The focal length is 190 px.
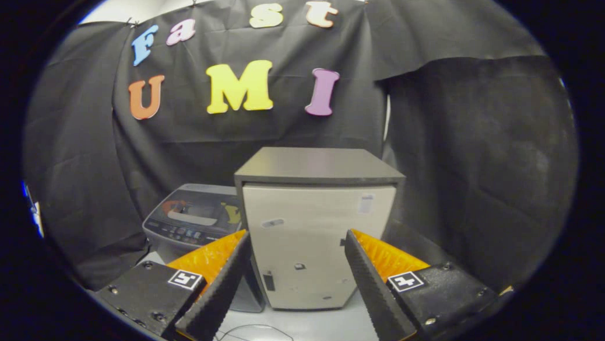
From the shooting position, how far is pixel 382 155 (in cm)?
98.6

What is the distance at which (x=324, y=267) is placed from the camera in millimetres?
524

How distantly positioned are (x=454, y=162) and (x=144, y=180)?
1690 millimetres

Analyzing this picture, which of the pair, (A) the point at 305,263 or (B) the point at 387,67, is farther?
(B) the point at 387,67

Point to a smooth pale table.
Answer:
[327, 327]

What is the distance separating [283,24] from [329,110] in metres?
0.655

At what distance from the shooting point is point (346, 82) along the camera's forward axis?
886mm

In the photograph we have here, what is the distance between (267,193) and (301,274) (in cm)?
36.8

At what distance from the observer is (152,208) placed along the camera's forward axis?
1.015m

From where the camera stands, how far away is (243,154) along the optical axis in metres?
0.981

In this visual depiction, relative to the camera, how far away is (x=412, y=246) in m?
0.744

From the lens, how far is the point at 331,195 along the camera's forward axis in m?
0.420

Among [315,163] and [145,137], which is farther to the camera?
[145,137]

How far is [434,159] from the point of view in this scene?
0.605 metres

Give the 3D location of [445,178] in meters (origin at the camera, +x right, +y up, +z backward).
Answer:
(0.534, -0.044, -0.550)

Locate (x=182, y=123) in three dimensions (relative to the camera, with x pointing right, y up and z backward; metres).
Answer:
(-0.678, 0.292, -0.870)

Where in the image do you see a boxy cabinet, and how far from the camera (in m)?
(318,228), 0.455 m

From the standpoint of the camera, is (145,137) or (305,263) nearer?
(305,263)

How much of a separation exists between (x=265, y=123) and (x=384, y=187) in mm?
723
